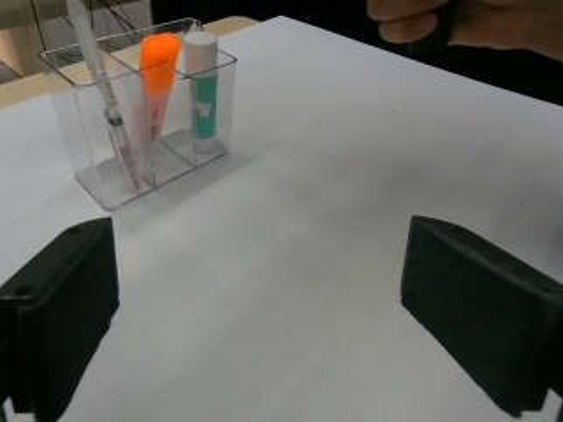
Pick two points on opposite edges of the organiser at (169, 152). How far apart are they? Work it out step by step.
True size: about 13.3 cm
Edges: (63, 134), (233, 88)
Apparent size = sqrt((233 - 63)^2 + (134 - 88)^2) = 176 px
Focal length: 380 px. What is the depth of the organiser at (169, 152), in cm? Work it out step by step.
Distance = focal length * true size / apparent size = 380 * 13.3 / 176 = 28.7 cm
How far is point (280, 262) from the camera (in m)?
0.260
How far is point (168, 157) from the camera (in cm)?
29.8
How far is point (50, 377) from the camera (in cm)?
6.7
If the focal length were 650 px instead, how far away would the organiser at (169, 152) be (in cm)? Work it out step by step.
Distance = focal length * true size / apparent size = 650 * 13.3 / 176 = 49.1 cm
